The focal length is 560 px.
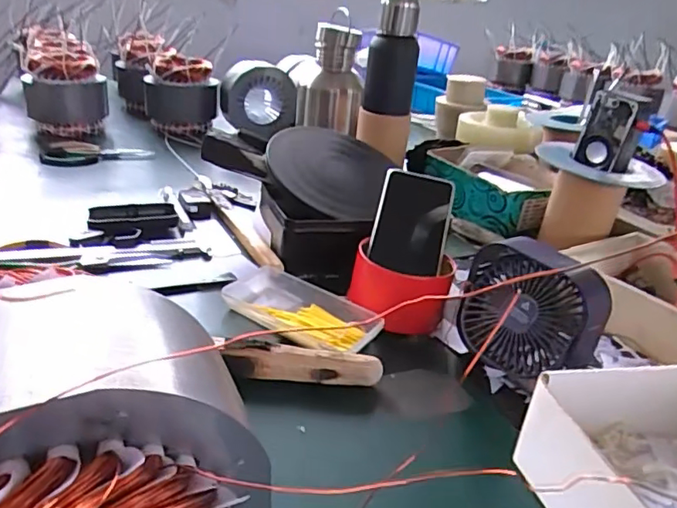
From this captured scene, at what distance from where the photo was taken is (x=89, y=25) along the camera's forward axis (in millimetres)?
1370

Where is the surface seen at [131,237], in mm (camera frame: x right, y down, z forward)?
(-264, -21, 695)

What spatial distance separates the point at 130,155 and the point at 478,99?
0.751 metres

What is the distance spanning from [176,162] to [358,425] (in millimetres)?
696

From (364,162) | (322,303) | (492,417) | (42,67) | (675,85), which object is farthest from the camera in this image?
(675,85)

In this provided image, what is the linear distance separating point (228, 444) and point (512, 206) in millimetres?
697

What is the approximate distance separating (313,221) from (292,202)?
5.4cm

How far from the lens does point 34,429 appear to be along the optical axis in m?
0.160

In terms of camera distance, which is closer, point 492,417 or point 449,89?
point 492,417

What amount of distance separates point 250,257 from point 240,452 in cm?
48.5

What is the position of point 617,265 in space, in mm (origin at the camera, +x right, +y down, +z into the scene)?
(347, 15, 713)

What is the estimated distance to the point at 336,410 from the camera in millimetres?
469

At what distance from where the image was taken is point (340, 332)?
21.30 inches

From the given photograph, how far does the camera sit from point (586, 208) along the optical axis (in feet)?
2.479

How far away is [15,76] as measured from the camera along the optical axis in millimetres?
1458

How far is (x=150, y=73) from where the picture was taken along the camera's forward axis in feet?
3.625

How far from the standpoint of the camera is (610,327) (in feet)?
1.988

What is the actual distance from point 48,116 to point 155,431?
1056mm

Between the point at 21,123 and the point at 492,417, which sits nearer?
the point at 492,417

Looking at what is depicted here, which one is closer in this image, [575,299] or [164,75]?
[575,299]

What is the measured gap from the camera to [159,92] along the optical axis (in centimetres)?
116.6

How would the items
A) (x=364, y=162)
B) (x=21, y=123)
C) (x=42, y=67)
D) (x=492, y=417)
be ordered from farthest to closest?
(x=21, y=123), (x=42, y=67), (x=364, y=162), (x=492, y=417)

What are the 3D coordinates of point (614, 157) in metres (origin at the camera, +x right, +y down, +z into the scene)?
(0.344, -0.120, 0.717)
